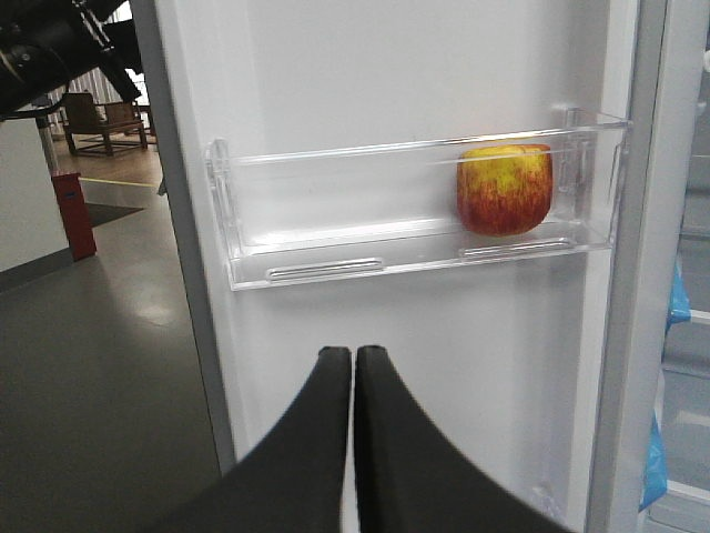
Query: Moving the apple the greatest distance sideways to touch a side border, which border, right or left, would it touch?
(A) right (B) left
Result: B
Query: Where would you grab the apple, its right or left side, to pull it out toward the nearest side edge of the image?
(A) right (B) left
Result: A
